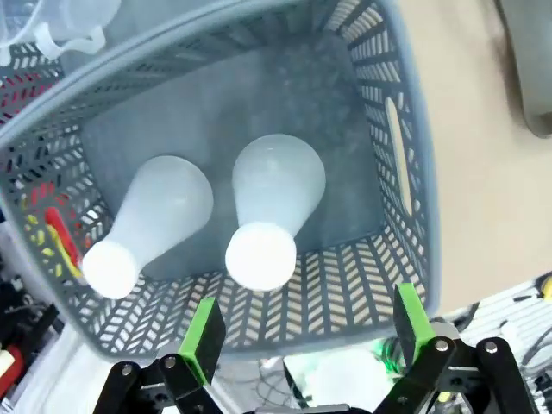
Query: How far from the camera would you say pixel 376,172 is in centimeters? Number only.
Result: 28.6
Query: Checking: how far is pixel 400,179 from my camera right now in centimeters? Number only.
Result: 21.7
Query: Pixel 383,351: how much farther than pixel 294,61 in centimeters? Number only.
Result: 29.1
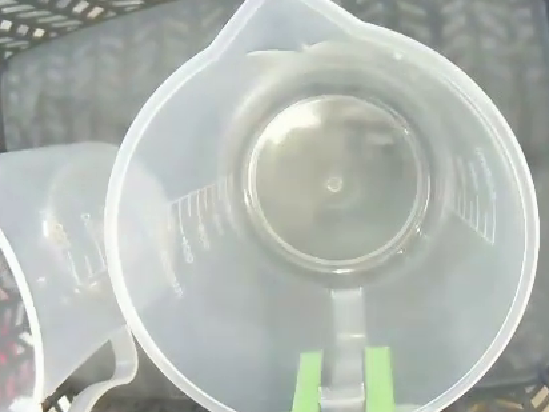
Query: How far from the camera would you say pixel 523,251 is in centimeters? Number only.
Result: 9.5
Query: Checking: how far is pixel 127,380 from my camera right now in centimeters? Number only.
Result: 21.1
